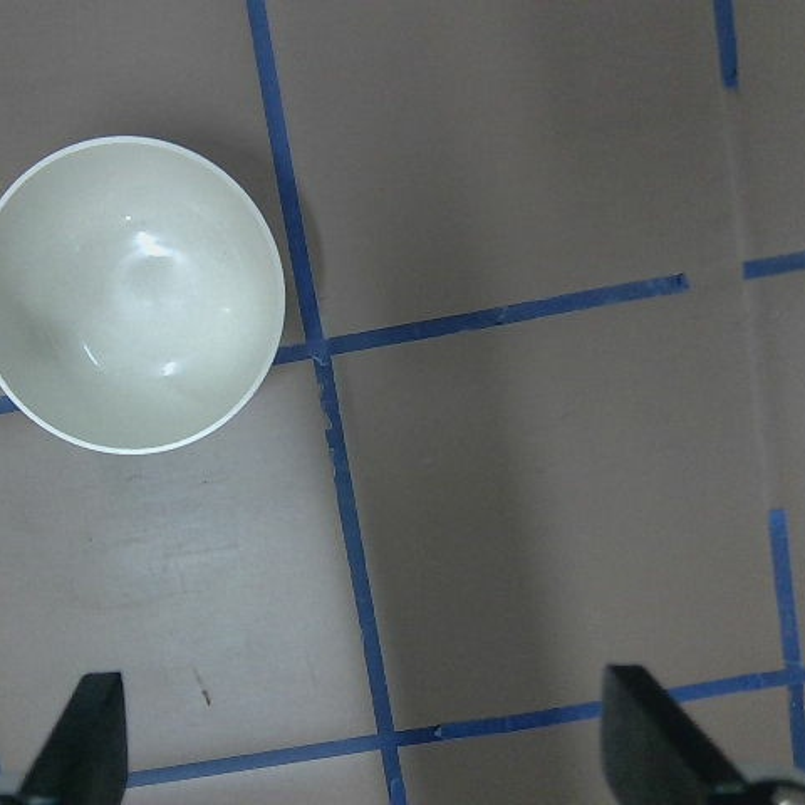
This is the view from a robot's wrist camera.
Query: Measured side to side, is the bowl larger than 200 millimetres? Return a boolean.
Result: False
